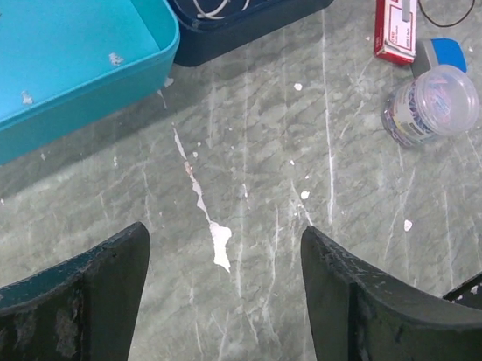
Hit the blue lid located at (450, 56) sideways toward the farthest side edge of the frame. Which way is that, left or right?
[A] left
[B] right
Answer: A
A hand reaching in from which edge of the photo is more likely to knock the blue lid located at (450, 56), left or right?
[A] left
[B] right
Answer: B
